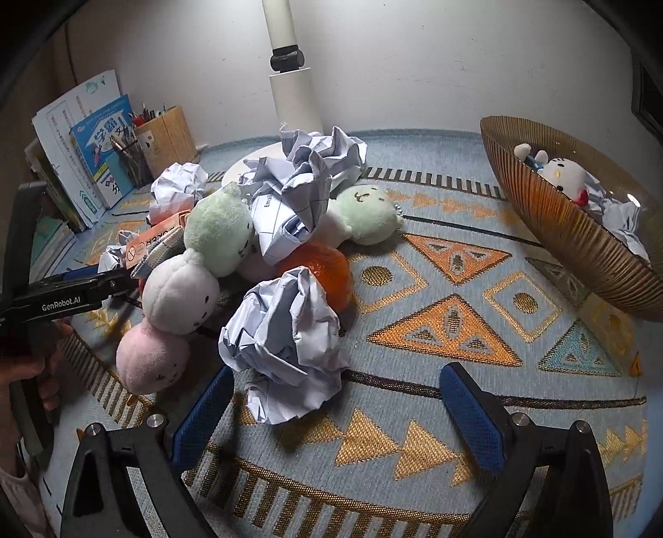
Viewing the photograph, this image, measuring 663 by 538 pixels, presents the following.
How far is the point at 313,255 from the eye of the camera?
12.5 centimetres

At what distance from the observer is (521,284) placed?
142 millimetres

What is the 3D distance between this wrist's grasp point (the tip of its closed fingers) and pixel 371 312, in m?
0.034

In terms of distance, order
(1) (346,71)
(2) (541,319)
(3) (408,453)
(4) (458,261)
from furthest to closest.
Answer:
(1) (346,71)
(4) (458,261)
(2) (541,319)
(3) (408,453)

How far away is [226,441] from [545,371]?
17.8 cm

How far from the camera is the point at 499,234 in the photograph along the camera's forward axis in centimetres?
17.3

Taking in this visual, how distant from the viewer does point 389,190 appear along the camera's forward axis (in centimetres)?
22.3

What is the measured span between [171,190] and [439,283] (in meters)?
0.226

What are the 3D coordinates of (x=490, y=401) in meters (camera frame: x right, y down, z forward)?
(0.055, 0.039, 0.073)

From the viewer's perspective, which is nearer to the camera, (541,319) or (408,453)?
(408,453)

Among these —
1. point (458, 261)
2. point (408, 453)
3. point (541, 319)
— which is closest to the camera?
point (408, 453)

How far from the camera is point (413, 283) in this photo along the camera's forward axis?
0.505 ft

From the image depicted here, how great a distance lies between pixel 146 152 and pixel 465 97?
474 millimetres

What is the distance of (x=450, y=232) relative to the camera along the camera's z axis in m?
0.179

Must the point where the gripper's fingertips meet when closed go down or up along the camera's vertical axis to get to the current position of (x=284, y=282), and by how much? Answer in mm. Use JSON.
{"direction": "up", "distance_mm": 40}

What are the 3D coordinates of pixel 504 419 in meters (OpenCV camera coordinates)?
(0.055, 0.042, 0.062)

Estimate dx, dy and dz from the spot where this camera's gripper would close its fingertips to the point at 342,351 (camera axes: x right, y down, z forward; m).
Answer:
(0.002, -0.005, 0.002)

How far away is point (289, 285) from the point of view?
0.320 feet

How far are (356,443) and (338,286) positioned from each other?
7.6 cm

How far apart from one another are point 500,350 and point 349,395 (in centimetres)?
8.6

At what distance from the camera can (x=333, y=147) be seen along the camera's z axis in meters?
0.159

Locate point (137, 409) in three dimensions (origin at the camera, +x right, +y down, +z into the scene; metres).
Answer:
(-0.127, 0.076, 0.113)

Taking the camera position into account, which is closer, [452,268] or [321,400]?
[321,400]

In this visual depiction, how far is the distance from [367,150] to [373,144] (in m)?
0.021

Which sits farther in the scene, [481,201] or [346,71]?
[346,71]

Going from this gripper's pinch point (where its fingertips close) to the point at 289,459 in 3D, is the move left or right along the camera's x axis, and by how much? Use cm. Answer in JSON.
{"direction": "left", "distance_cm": 2.3}

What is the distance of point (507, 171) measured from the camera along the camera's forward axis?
0.409 ft
